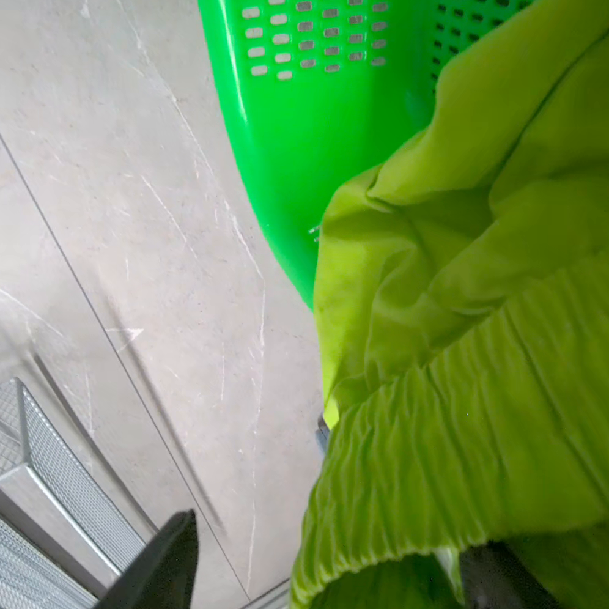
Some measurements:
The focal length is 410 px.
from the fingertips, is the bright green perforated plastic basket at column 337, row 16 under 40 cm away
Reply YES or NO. YES
